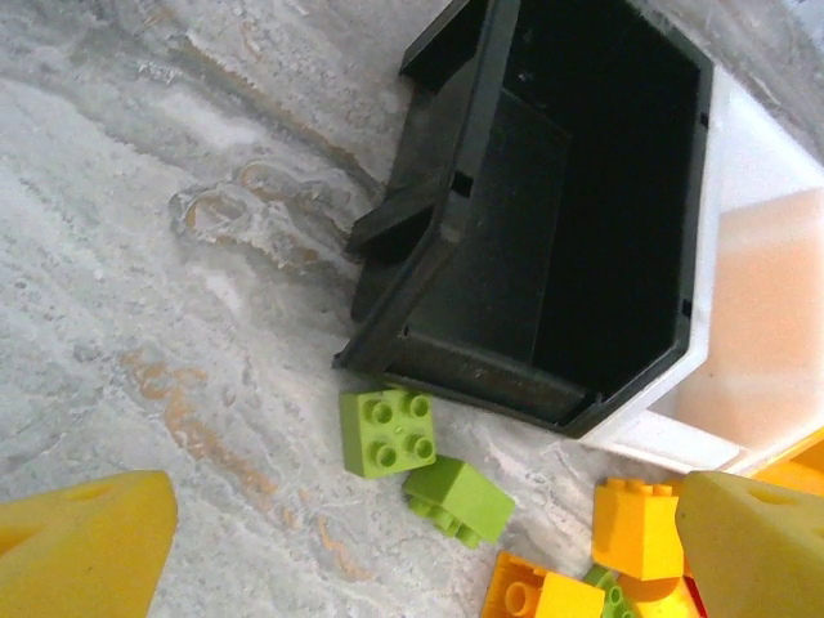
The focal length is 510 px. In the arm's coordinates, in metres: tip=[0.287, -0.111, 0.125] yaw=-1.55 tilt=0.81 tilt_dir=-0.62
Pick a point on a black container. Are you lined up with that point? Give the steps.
Black container: pixel (451, 218)
Going straight down, the gripper lands at: (266, 447)
Offset right in the picture ≈ 0.026 m
Offset up in the picture ≈ 0.068 m
Picture right, in the arm's axes = (cos(yaw), sin(yaw)) = (cos(-1.55), sin(-1.55)) = (0.021, -1.000)
Picture up, in the arm's axes = (-sin(yaw), cos(yaw)) = (1.000, 0.021)
Move = offset right × picture right + offset up × picture up = 0.026 × (0.021, -1.000) + 0.068 × (1.000, 0.021) = (0.069, -0.025) m
Target = tip + move = (0.287, -0.111) + (0.069, -0.025) = (0.356, -0.136) m
Length of the move = √(0.069² + (-0.025)²) = 0.073 m
Lined up (within 0.02 m)? 0.073 ≥ 0.02, so no
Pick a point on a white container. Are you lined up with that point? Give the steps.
White container: pixel (760, 295)
Going straight down, the gripper lands at: (266, 447)
Offset right in the picture ≈ 0.260 m
Offset up in the picture ≈ 0.076 m
Picture right, in the arm's axes = (cos(yaw), sin(yaw)) = (cos(-1.55), sin(-1.55)) = (0.021, -1.000)
Picture up, in the arm's axes = (-sin(yaw), cos(yaw)) = (1.000, 0.021)
Move = offset right × picture right + offset up × picture up = 0.260 × (0.021, -1.000) + 0.076 × (1.000, 0.021) = (0.081, -0.258) m
Target = tip + move = (0.287, -0.111) + (0.081, -0.258) = (0.368, -0.369) m
Length of the move = √(0.081² + (-0.258)²) = 0.270 m
Lined up (within 0.02 m)? 0.270 ≥ 0.02, so no
